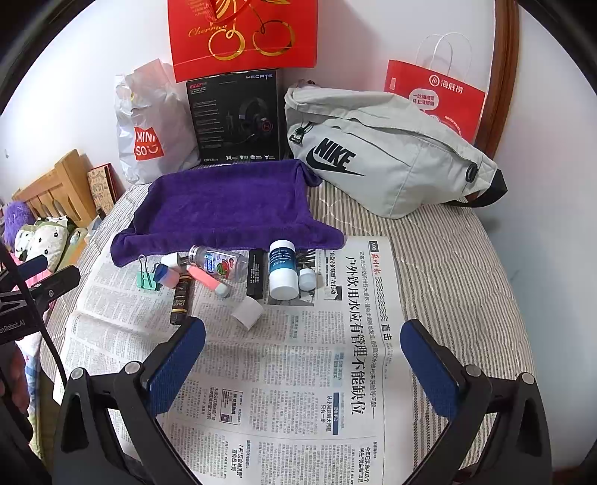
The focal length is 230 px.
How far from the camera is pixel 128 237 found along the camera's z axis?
1.030 feet

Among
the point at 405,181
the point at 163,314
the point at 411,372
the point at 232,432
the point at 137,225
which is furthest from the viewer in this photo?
the point at 137,225

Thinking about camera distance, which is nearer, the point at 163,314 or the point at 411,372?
the point at 411,372

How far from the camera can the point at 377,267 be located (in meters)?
0.317

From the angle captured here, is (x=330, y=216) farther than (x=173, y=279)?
Yes

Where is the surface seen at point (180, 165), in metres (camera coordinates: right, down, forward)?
(-0.314, -0.227, 0.492)

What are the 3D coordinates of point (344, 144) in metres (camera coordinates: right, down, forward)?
(0.073, -0.196, 0.374)

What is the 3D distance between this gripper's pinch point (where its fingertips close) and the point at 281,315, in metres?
0.158

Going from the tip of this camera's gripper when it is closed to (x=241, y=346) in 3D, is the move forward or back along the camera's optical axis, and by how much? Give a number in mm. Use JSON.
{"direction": "forward", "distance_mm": 106}

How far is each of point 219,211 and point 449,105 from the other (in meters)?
0.541

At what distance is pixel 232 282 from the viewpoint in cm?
30.9

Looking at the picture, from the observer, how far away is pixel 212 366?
223 millimetres

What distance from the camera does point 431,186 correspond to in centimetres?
31.2

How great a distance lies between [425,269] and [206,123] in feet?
1.804

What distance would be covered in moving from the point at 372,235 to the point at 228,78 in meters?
0.436

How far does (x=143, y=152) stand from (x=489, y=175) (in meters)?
0.725

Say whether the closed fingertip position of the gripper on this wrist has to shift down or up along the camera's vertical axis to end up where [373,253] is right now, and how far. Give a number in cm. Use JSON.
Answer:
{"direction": "up", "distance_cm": 3.7}

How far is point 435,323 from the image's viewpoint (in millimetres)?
265

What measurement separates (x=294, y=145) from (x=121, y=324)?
0.482 meters

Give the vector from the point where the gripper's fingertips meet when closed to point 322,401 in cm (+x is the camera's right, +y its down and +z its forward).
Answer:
(1.9, 12.0, 7.9)

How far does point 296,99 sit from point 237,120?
0.493 ft

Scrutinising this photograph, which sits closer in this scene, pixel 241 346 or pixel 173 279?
pixel 241 346

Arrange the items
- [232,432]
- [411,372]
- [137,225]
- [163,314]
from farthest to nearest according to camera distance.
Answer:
1. [137,225]
2. [163,314]
3. [411,372]
4. [232,432]

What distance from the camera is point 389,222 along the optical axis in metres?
0.393

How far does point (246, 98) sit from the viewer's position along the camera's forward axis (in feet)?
1.312

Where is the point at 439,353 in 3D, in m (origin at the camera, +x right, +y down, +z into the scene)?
(0.054, 0.040, 0.073)

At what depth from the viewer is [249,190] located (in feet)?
1.454
